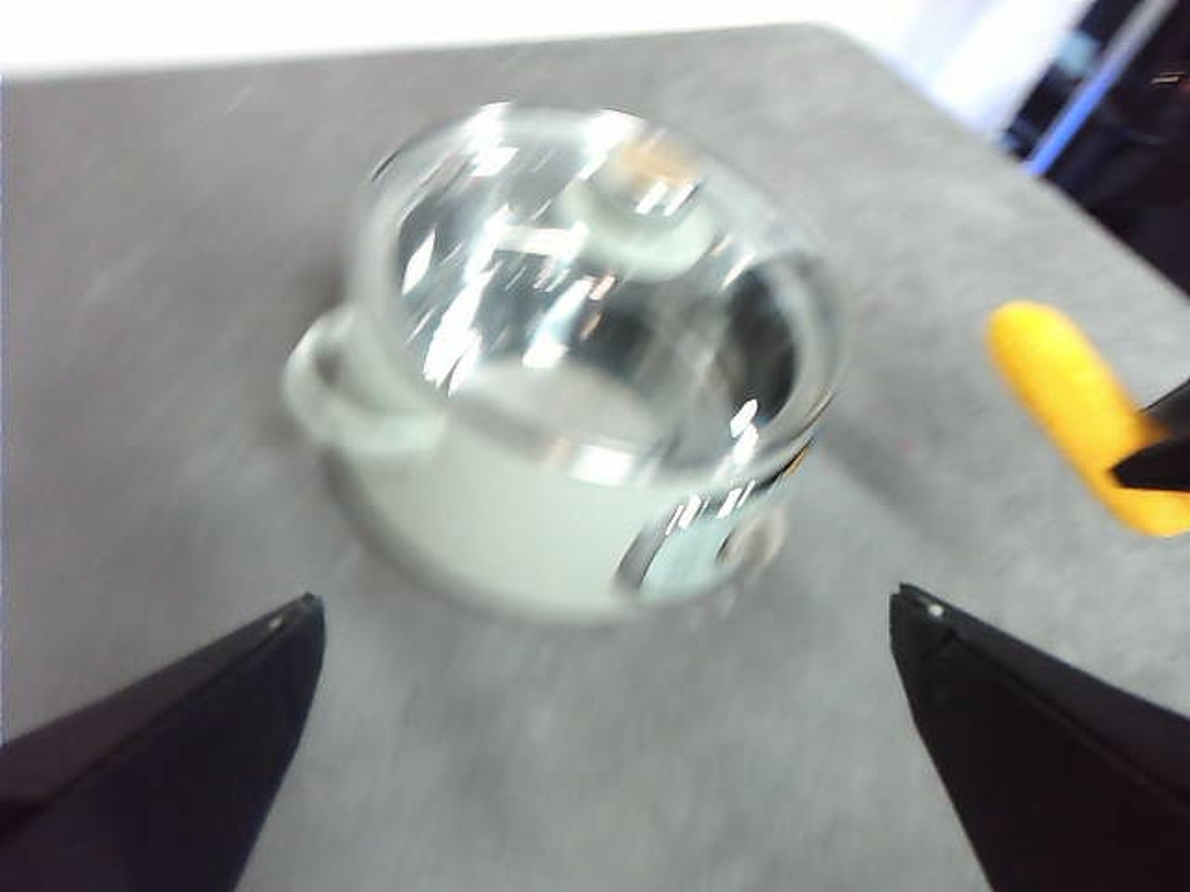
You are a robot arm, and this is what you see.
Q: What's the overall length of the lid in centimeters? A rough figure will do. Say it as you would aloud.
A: Twenty-three centimetres.
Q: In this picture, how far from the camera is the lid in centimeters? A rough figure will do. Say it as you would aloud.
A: Fifty-two centimetres.
